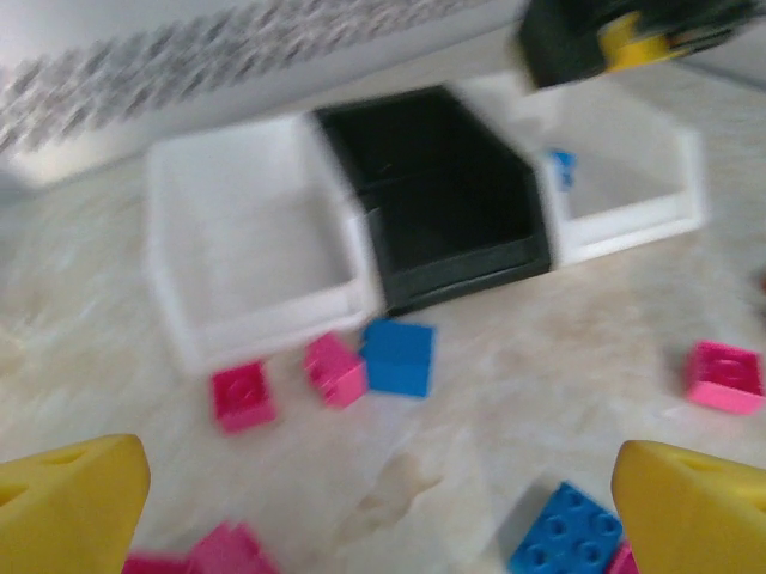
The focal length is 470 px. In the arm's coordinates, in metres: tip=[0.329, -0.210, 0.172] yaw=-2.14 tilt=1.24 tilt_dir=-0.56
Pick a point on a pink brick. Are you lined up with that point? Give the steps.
Pink brick: pixel (724, 382)
Spot straight below the gripper: below the image
Gap right in the image ≈ 0.185 m
Gap up in the image ≈ 0.103 m
Image right, in the arm's axes = (cos(yaw), sin(yaw)) = (cos(-2.14), sin(-2.14)) = (-0.539, -0.842)
Image up, in the arm's axes = (-sin(yaw), cos(yaw)) = (0.842, -0.539)
Move = gap right * image right + gap up * image up = 0.185 * (-0.539, -0.842) + 0.103 * (0.842, -0.539) = (-0.013, -0.211) m
Goal = tip + move = (0.329, -0.210) + (-0.013, -0.211) = (0.316, -0.421) m
Distance to move = sqrt((-0.013)^2 + (-0.211)^2) = 0.211 m
Lined up (within 0.02 m)? 0.211 >= 0.02, so no
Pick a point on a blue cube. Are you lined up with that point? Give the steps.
Blue cube: pixel (397, 352)
Spot straight below the gripper: below the image
Gap right in the image ≈ 0.008 m
Gap up in the image ≈ 0.121 m
Image right, in the arm's axes = (cos(yaw), sin(yaw)) = (cos(-2.14), sin(-2.14)) = (-0.539, -0.842)
Image up, in the arm's axes = (-sin(yaw), cos(yaw)) = (0.842, -0.539)
Move = gap right * image right + gap up * image up = 0.008 * (-0.539, -0.842) + 0.121 * (0.842, -0.539) = (0.098, -0.072) m
Goal = tip + move = (0.329, -0.210) + (0.098, -0.072) = (0.427, -0.282) m
Distance to move = sqrt(0.098^2 + (-0.072)^2) = 0.122 m
Lined up (within 0.02 m)? 0.122 >= 0.02, so no
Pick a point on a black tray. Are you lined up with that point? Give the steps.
Black tray: pixel (450, 200)
Spot straight below the gripper: below the image
Gap right in the image ≈ 0.057 m
Gap up in the image ≈ 0.298 m
Image right, in the arm's axes = (cos(yaw), sin(yaw)) = (cos(-2.14), sin(-2.14)) = (-0.539, -0.842)
Image up, in the arm's axes = (-sin(yaw), cos(yaw)) = (0.842, -0.539)
Move = gap right * image right + gap up * image up = 0.057 * (-0.539, -0.842) + 0.298 * (0.842, -0.539) = (0.220, -0.209) m
Goal = tip + move = (0.329, -0.210) + (0.220, -0.209) = (0.549, -0.419) m
Distance to move = sqrt(0.220^2 + (-0.209)^2) = 0.303 m
Lined up (within 0.02 m)? 0.303 >= 0.02, so no
